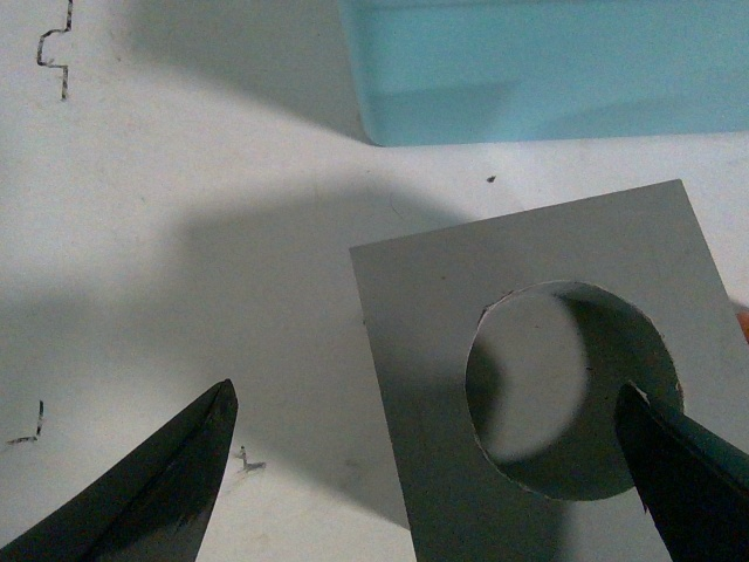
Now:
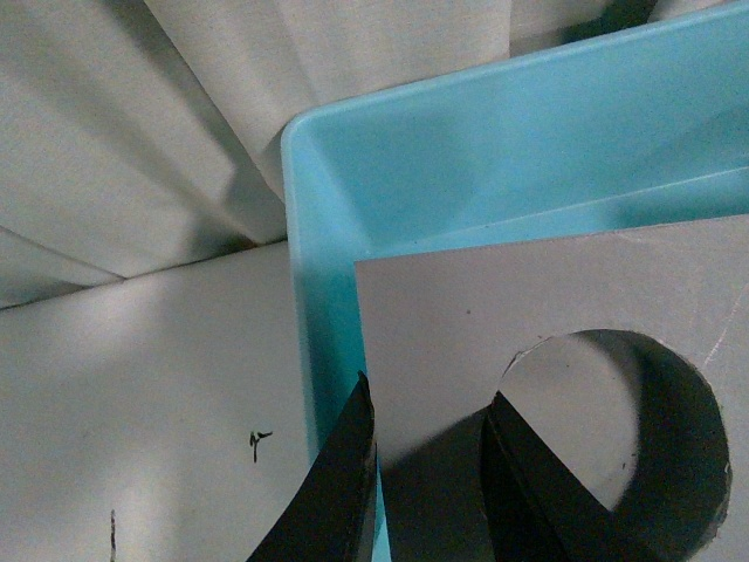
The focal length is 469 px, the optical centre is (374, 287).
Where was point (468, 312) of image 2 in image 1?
moved
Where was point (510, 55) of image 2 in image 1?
out of view
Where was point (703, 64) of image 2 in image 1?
out of view
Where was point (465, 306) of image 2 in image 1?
moved
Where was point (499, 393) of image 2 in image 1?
on the gripper
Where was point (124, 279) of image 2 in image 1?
out of view
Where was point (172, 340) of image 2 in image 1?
out of view
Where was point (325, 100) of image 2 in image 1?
out of view
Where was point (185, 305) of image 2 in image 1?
out of view
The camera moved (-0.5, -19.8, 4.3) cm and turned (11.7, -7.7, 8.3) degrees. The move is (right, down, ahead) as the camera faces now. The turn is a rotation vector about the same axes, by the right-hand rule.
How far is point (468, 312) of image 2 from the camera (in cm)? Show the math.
Match in image 1: it moved, so can't triangulate
Estimated depth ≈ 8.9 cm
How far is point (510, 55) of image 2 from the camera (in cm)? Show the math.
Match in image 1: out of view, so can't triangulate
Estimated depth ≈ 18.4 cm
